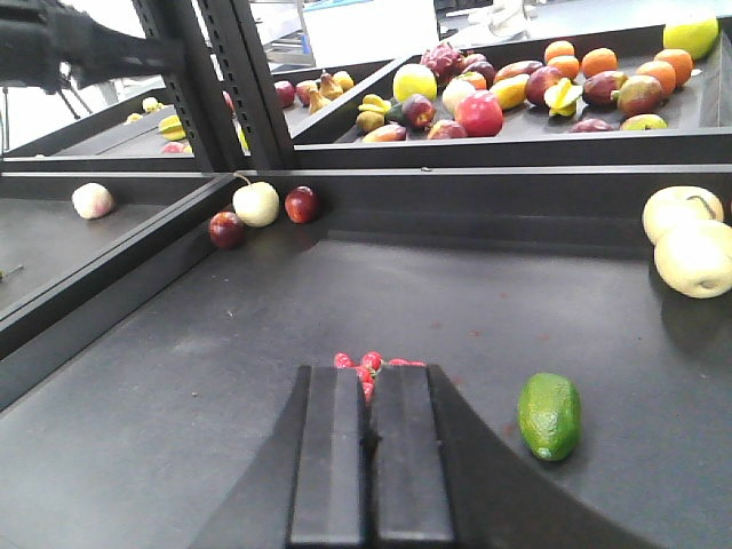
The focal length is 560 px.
### Please tell me the depth of the spot at (x=316, y=237) as seen from the camera.
A: 1.92 metres
B: 3.90 metres
C: 0.95 metres
C

### In terms of depth, which comes first from the camera: the spot at (x=247, y=224) or the spot at (x=359, y=64)?
A: the spot at (x=359, y=64)
B: the spot at (x=247, y=224)
B

### Camera-to-spot at (x=510, y=95) range?
A: 2.64 metres
B: 1.25 metres
B

### What distance is the spot at (x=281, y=198) from the camera at?
A: 1.06 metres
B: 1.62 metres
A

### camera to the spot at (x=286, y=515) longer than camera to the spot at (x=177, y=217)?
A: Yes
B: No
B

### If you measured straight from the spot at (x=510, y=95) to the spot at (x=281, y=198) with a ruler, what would you get?
A: 0.57 metres
B: 1.05 metres
A

